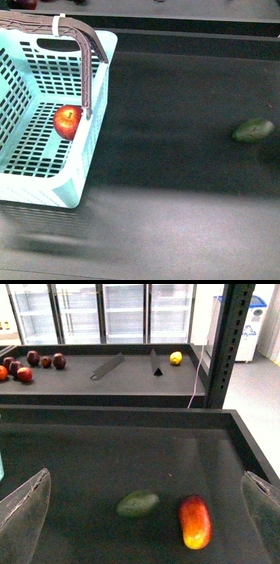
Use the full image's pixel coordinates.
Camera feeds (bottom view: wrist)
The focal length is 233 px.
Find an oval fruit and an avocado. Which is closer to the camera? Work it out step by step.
Oval fruit: pixel (196, 520), depth: about 45.8 cm
Avocado: pixel (138, 503), depth: about 50.7 cm
Compare the depths: 45.8 < 50.7
Closer to the camera: oval fruit
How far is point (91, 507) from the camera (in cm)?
54.9
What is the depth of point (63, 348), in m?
1.516
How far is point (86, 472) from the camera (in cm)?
64.7
